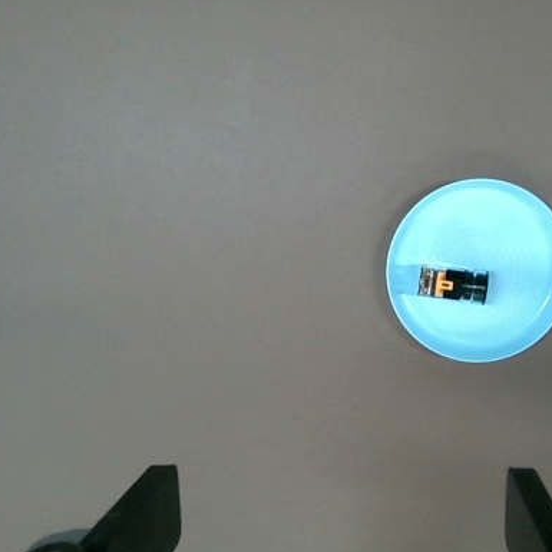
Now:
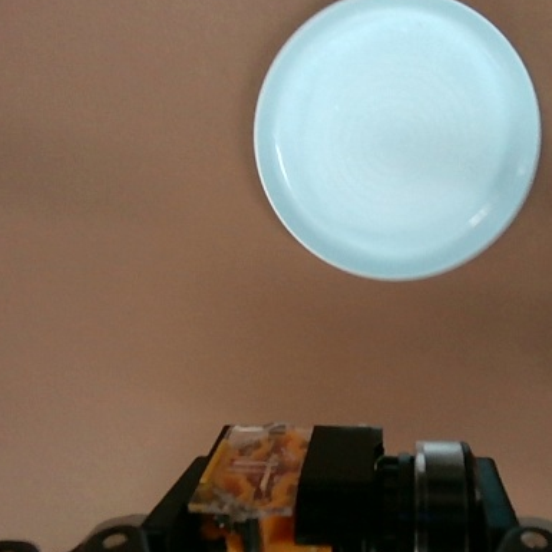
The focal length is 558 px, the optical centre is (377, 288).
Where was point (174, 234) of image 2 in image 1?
[341, 360]
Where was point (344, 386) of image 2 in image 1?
[475, 452]
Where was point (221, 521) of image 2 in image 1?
moved
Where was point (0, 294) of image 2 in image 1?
[230, 424]
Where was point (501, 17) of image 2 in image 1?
[524, 182]
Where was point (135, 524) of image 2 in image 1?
on the gripper
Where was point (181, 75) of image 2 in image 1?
[335, 258]
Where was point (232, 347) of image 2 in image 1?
[389, 435]
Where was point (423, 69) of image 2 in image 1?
[484, 222]
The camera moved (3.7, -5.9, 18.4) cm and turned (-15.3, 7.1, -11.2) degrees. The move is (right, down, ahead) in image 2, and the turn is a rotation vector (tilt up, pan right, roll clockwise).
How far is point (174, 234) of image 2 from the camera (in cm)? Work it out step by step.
In image 1: (341, 360)
Lens distortion: small
Corrected for the turn = (341, 360) rotated by (15.3, -7.1, 11.2) degrees = (272, 195)
Parallax in x = 272 − 174 = 98 px
Pixels from centre = 272 − 377 = -105 px
Depth = (focal length × move right − pixels from centre × move ahead) ÷ parallax = (558 × 3.7 − (-105) × 18.4) ÷ 98 = (2064.6 − (-1932)) ÷ 98 = 3996.6 ÷ 98 = 40.8 cm
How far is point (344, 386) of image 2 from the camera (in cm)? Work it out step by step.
In image 1: (475, 452)
Lens distortion: small
Corrected for the turn = (475, 452) rotated by (15.3, -7.1, 11.2) degrees = (385, 307)
Parallax in y = 307 − 386 = -79 px
Pixels from centre = 307 − 288 = 19 px
Depth = (focal length × move down − pixels from centre × move ahead) ÷ parallax = (558 × (-5.9) − 19 × 18.4) ÷ (-79) = (-3292.2 − 349.6) ÷ (-79) = -3641.8 ÷ (-79) = 46.1 cm
